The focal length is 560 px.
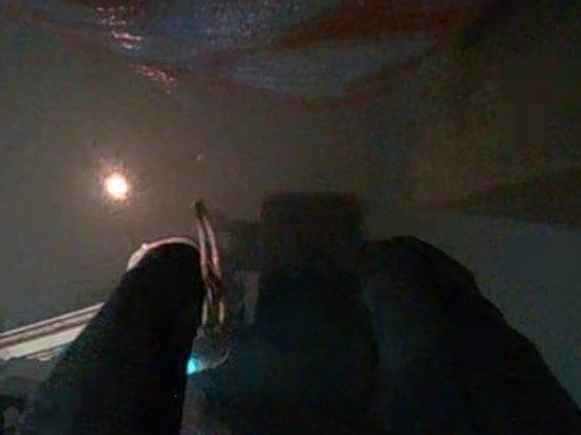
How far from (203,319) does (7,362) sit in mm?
50

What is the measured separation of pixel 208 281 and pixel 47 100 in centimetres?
5.6

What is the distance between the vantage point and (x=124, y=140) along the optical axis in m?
0.125

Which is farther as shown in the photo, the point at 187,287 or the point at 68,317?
the point at 68,317

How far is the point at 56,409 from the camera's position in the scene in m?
0.061

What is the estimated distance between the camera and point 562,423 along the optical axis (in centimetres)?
6.4

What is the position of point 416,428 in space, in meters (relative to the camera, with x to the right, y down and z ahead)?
(0.016, 0.026, 0.072)

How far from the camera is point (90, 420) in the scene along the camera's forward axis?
60 mm

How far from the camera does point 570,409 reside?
2.64 inches

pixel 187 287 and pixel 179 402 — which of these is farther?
pixel 187 287

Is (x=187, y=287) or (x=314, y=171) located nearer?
(x=187, y=287)

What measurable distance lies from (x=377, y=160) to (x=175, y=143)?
0.152ft

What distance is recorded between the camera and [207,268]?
0.397 feet

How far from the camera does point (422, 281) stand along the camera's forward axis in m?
0.087

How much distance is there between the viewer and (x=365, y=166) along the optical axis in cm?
12.9

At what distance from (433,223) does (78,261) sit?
81 millimetres

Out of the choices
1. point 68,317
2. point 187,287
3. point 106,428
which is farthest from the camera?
point 68,317

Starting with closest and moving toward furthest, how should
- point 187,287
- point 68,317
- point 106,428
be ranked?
point 106,428
point 187,287
point 68,317

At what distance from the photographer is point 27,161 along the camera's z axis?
12.4 cm

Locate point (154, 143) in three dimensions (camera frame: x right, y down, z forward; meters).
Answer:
(-0.031, -0.017, 0.125)

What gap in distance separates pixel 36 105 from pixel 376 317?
8.9 cm

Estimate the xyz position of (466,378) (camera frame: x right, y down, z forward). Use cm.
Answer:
(2.1, 1.9, 6.9)

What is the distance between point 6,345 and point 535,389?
11.1cm
